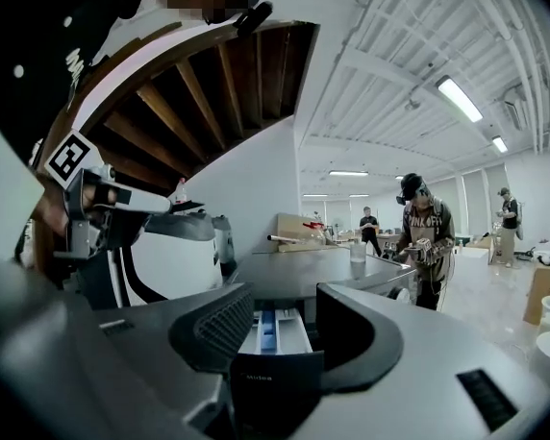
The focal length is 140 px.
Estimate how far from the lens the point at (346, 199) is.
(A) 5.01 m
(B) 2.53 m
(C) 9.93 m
A
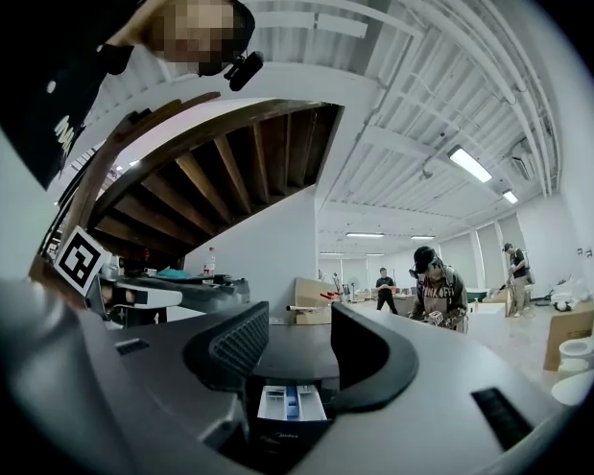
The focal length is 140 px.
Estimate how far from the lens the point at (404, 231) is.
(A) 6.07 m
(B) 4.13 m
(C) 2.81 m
B
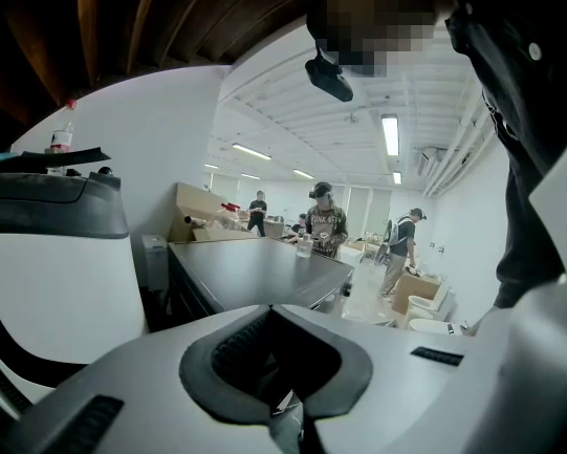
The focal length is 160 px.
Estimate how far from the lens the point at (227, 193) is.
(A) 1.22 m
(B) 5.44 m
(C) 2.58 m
B
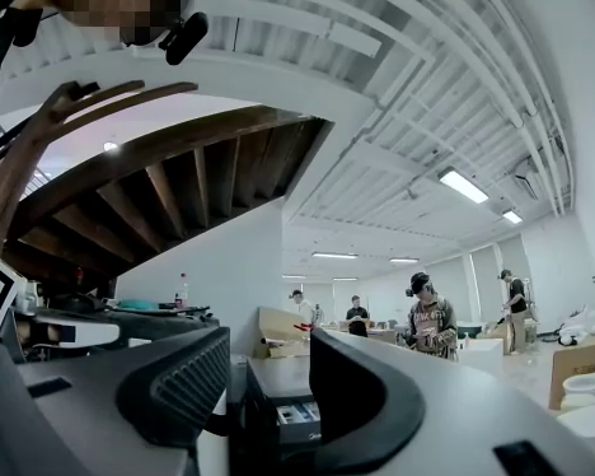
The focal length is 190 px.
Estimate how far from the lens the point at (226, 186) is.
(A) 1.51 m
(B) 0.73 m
A
